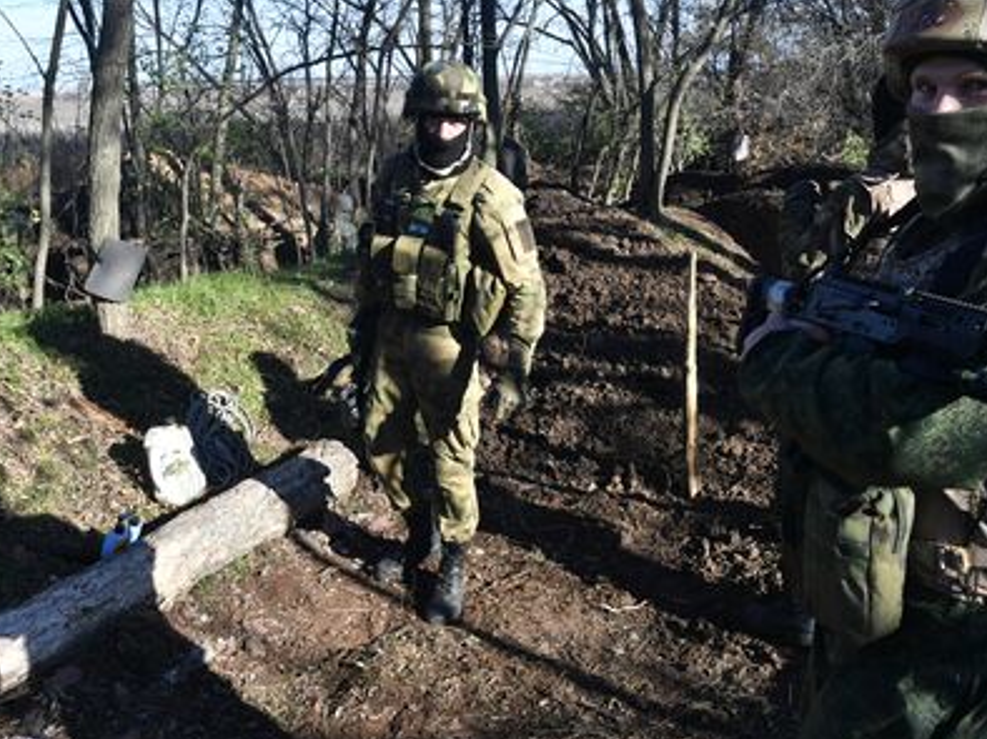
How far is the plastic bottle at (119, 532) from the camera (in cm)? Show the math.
Edges: (137, 513), (100, 559)
True size ≈ 24.3 cm
Size in the image = sqrt((137 - 100)^2 + (559 - 513)^2) = 59 px
Focal length ≈ 1020 px
Depth = focal length * true size / size in the image = 1020 * 24.3 / 59 = 420.1 cm
